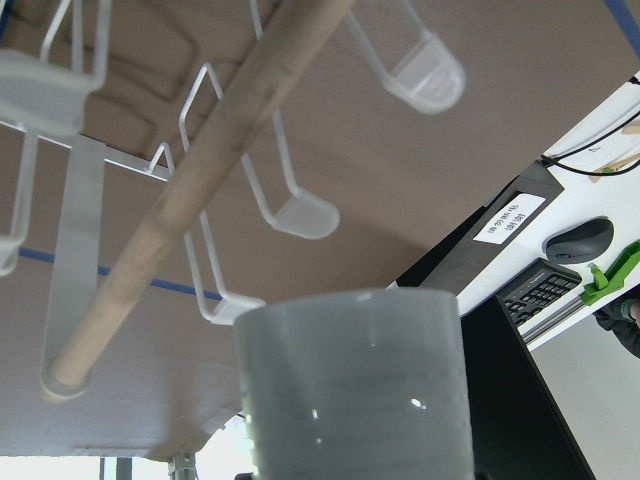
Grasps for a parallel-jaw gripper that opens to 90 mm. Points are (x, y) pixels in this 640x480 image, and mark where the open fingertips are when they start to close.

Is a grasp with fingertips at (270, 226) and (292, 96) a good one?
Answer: Yes

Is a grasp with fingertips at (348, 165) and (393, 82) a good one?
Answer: No

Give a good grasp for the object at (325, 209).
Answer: [[271, 206], [304, 132]]

